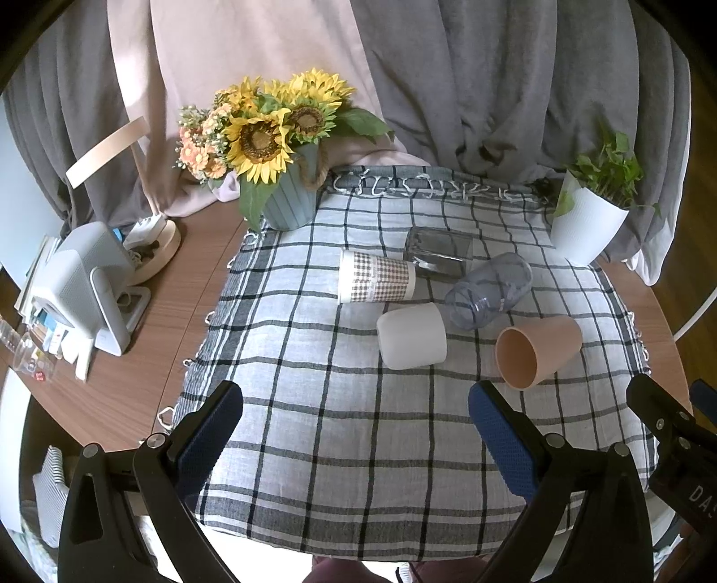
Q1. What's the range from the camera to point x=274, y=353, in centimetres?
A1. 33.3 centimetres

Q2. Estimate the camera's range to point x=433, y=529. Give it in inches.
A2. 7.8 inches

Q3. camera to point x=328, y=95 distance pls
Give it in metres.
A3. 0.318 metres

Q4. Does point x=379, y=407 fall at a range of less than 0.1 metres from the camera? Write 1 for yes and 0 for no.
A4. 0

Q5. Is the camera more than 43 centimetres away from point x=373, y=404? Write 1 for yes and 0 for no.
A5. 0

